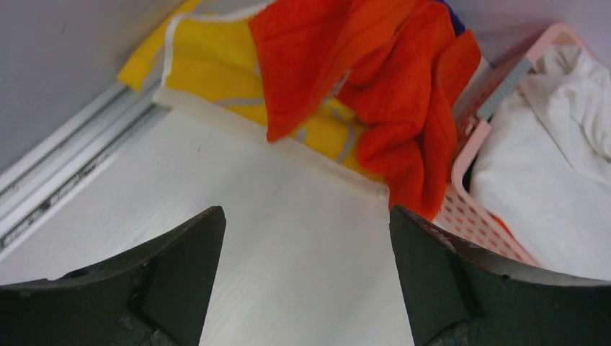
Tell which is farther away: the spot at x=42, y=269 or the spot at x=386, y=253.
Answer:
spot at x=386, y=253
Tell which is farther away: the spot at x=387, y=280 or the spot at x=182, y=294.
Answer:
spot at x=387, y=280
How far away does the spot at x=68, y=124 sit from the point where this was shot (mm)?
Answer:
266
How far is the spot at x=575, y=95 from me, looking through this camera (mm)?
Answer:
276
For this image, determine the depth of the spot at x=225, y=246. Report lengths in mm.
Answer:
265
